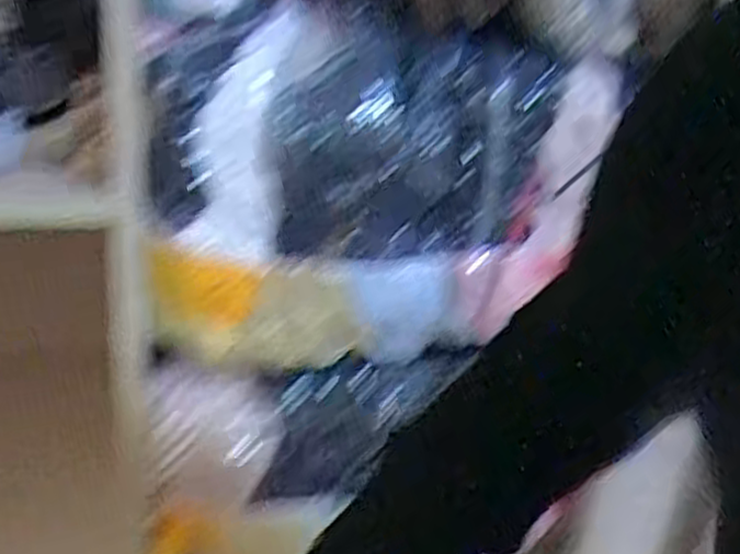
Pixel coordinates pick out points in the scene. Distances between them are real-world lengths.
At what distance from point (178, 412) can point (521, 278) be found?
31.9 centimetres

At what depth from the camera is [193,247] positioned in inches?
26.32

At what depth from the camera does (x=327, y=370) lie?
77.3 cm

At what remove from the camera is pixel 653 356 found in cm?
45.1

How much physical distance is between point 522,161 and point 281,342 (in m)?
0.254

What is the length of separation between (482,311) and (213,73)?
1.013 feet

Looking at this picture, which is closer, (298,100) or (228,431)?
(298,100)

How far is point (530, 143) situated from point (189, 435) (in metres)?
0.382

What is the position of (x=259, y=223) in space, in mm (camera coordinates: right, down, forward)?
(-86, -41, 673)

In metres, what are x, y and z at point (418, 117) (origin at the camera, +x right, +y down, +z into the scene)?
(0.039, -0.127, 0.689)

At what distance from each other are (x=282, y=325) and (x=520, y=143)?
0.249 meters

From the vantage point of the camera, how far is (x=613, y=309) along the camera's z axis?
1.460ft

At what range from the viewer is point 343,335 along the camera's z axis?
0.754 meters

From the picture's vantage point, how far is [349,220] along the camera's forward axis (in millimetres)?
688

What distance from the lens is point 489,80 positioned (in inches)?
26.98

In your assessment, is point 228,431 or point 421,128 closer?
point 421,128

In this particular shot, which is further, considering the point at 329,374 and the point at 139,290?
the point at 329,374

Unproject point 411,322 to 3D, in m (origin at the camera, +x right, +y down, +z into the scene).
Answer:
(0.037, 0.040, 0.767)

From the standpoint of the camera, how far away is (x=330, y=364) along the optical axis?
771 mm

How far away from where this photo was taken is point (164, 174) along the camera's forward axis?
0.654 m

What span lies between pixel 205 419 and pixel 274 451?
7.3 centimetres
